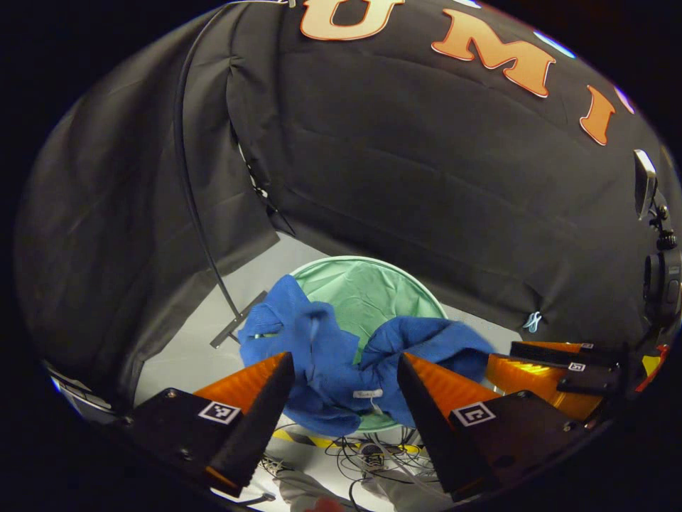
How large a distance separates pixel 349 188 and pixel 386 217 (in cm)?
16.6

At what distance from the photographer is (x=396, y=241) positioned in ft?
2.59

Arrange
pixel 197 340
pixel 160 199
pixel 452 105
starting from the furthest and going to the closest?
pixel 197 340
pixel 160 199
pixel 452 105

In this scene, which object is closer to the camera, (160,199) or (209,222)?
(160,199)

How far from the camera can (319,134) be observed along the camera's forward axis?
0.61 metres

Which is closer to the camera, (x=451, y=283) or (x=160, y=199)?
(x=160, y=199)

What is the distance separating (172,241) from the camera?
634 millimetres

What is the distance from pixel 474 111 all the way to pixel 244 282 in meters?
0.99

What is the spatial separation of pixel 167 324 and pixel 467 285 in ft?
3.97

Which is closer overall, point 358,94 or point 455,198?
point 358,94

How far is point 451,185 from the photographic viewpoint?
1.896ft

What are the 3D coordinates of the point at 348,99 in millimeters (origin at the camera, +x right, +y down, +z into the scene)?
(15, -509, 508)

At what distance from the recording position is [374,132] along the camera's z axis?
1.820 ft

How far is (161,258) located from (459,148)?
1019 millimetres

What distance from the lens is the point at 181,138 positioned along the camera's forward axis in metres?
0.24

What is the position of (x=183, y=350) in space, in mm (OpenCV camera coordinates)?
(-609, 406, 644)

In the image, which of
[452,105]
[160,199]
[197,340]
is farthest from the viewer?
[197,340]

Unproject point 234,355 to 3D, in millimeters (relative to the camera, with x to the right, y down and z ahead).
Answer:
(-378, 395, 667)

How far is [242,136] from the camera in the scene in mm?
676

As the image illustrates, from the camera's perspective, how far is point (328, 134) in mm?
603

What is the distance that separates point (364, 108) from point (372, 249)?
0.56 metres

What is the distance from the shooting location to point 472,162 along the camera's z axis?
50.4 centimetres

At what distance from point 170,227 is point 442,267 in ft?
3.26
